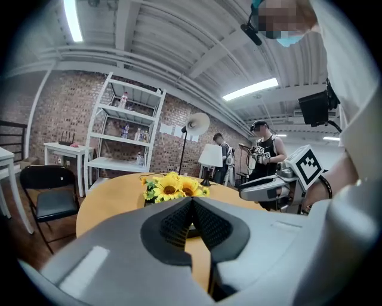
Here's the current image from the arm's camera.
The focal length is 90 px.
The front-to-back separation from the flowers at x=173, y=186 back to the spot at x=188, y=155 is 2.25 m.
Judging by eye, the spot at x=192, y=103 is 2.37 m from the camera.
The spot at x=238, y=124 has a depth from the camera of 3.40 m.
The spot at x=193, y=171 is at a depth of 2.65 m.
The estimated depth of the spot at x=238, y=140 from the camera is 3.97 m.
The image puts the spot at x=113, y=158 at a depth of 1.47 m.
